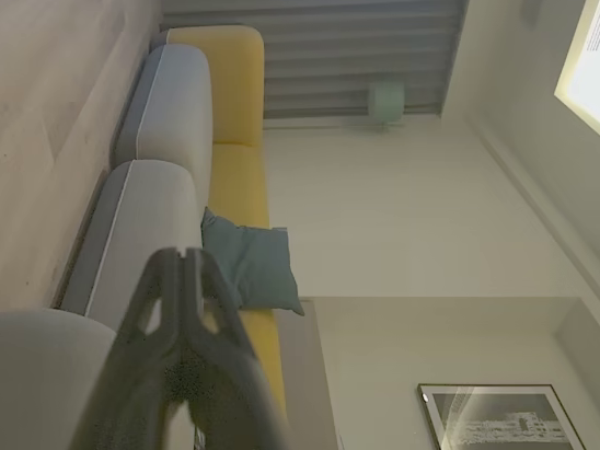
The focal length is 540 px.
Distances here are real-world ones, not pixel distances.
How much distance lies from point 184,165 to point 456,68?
2448 mm

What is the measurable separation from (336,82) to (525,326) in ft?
6.483

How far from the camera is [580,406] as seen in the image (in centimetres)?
267.0

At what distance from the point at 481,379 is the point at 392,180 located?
126.0cm

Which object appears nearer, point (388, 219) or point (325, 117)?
point (388, 219)

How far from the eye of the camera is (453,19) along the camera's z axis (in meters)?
3.661

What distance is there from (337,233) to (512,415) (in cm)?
115.6

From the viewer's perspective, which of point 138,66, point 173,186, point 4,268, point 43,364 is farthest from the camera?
point 138,66

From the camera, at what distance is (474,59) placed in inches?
147.63

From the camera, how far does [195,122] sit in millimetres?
2137

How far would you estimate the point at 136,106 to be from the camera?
2.132 meters

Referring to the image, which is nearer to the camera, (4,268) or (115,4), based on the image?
(4,268)

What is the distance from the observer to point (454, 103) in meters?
3.942

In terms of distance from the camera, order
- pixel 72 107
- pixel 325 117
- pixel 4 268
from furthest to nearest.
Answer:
pixel 325 117 → pixel 72 107 → pixel 4 268

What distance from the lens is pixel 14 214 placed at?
1.093m

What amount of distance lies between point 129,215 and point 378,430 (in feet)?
4.954

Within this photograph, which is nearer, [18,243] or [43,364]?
[43,364]

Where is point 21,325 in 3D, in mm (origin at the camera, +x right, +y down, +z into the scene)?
(-374, 138, 678)

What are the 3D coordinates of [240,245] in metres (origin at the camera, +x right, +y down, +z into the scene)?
(-0.247, 0.085, 2.199)

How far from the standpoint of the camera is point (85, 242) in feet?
4.821

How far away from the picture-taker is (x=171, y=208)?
1.654 meters

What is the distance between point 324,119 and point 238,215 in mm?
1680

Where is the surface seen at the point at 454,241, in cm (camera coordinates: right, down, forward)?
(79.3, 8.3, 303.3)
